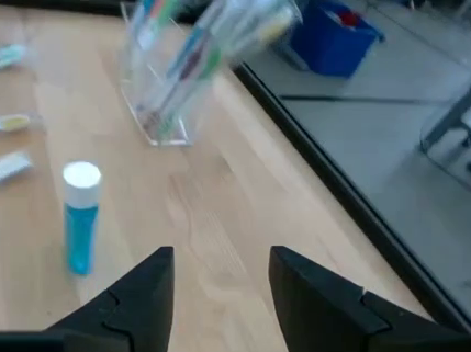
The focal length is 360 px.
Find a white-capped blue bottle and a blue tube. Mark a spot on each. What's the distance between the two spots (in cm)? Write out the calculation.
White-capped blue bottle: at (81, 176), depth ~ 21.2 cm
Blue tube: at (79, 217), depth ~ 22.4 cm
Gap in the image plane ~ 2.6 cm
Depth gap = 22.4 - 21.2 = 1.2 cm
Total distance = sqrt(gap in the image plane**2 + depth gap**2) = sqrt(2.6**2 + 1.2**2) = 2.9 cm
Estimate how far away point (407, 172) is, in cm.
221.9
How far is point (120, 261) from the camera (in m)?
0.284
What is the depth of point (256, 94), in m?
0.522
